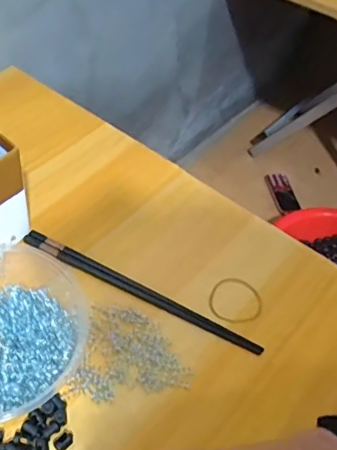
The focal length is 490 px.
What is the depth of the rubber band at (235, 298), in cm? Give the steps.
Edge pixels: (208, 301), (262, 301)
Physical size ≈ 5.0 cm
Apparent size = 262 − 208 = 54 px
Distance = focal length × physical size / apparent size = 490 × 5.0 / 54 = 45.4 cm
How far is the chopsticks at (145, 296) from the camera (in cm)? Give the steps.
Edge pixels: (26, 234), (262, 353)
Physical size ≈ 24.1 cm
Apparent size = √((262 − 26)² + (353 − 234)²) = 264 px
Distance = focal length × physical size / apparent size = 490 × 24.1 / 264 = 44.7 cm
